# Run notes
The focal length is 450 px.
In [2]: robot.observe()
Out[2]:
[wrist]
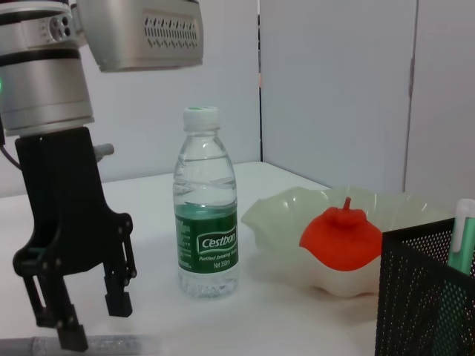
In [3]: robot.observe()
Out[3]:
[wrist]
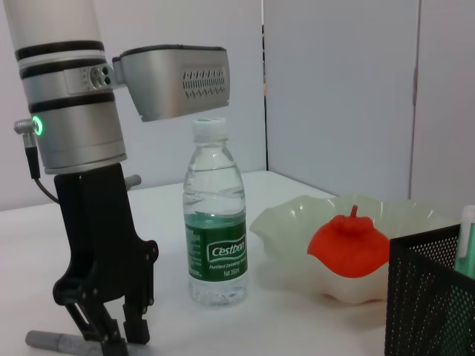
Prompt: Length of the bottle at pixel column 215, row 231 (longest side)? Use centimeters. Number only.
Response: 17.5

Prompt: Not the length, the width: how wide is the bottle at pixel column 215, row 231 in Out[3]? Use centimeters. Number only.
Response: 5.8

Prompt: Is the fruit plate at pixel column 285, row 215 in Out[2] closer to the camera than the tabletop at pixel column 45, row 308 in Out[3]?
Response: No

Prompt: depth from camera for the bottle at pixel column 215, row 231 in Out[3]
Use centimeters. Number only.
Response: 41.0

